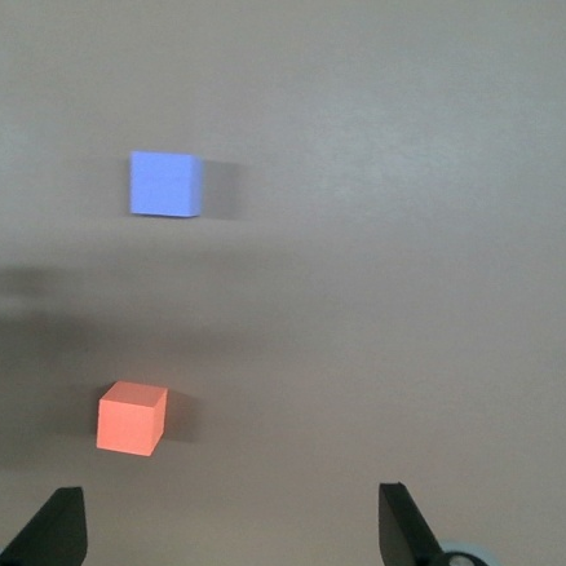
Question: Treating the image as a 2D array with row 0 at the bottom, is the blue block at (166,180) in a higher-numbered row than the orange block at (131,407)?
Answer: yes

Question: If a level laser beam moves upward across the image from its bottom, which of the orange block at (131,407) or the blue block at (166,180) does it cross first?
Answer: the orange block

